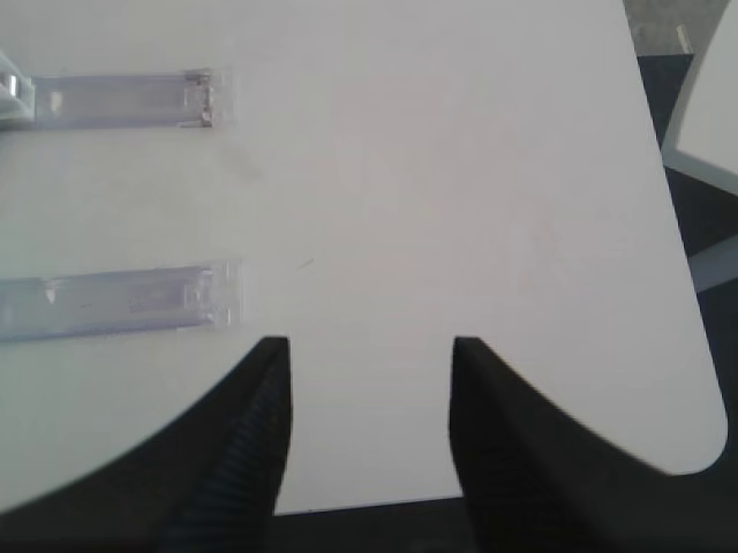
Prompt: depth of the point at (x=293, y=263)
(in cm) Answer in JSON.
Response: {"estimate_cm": 32.6}

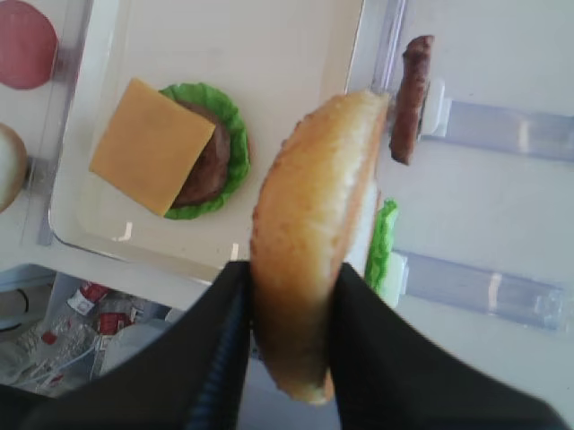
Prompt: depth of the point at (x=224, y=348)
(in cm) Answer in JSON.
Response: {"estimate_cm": 8.2}

